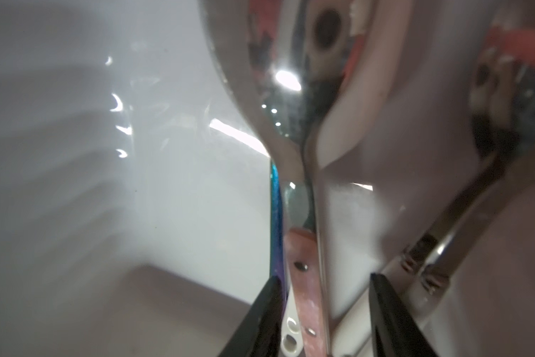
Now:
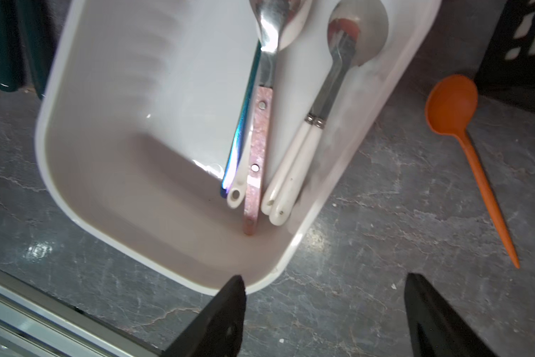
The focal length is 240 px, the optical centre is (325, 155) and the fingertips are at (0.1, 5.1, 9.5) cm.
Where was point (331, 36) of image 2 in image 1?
[467, 98]
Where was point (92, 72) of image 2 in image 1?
out of view
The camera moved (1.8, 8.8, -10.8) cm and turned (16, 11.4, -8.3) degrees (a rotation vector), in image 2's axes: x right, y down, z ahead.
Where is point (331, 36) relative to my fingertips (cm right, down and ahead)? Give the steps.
Same point in image 1: (467, 98)
Lens distortion: small
Corrected for the turn = (467, 98) rotated by (-16, -11.4, 8.3) degrees = (408, 184)
Parallax in y = 184 - 36 = 148 px
Pixels from centre = 184 - 155 = 29 px
Depth = (focal length * move down - pixels from centre * move ahead) / parallax = (240 * 8.8 - 29 * (-10.8)) / 148 = (2112 - (-313.2)) / 148 = 2425.2 / 148 = 16.4 cm
Right of the camera ~ 0.4 cm
Down from the camera ~ -7.6 cm
From the fingertips = (right, down, depth) - fingertips = (0.4, -7.6, 16.4) - (0.1, 5.1, 9.5) = (0.3, -12.7, 6.9) cm
Would closing now pinch that exact spot? no
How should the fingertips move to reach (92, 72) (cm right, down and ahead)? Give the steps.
Same point in image 1: out of view, so can't triangulate
Estimated depth ~ 14.3 cm
Right of the camera ~ -14.0 cm
Down from the camera ~ -4.7 cm
From the fingertips = (right, down, depth) - fingertips = (-14.0, -4.7, 14.3) - (0.1, 5.1, 9.5) = (-14.1, -9.8, 4.8) cm
Would closing now pinch that exact spot? no
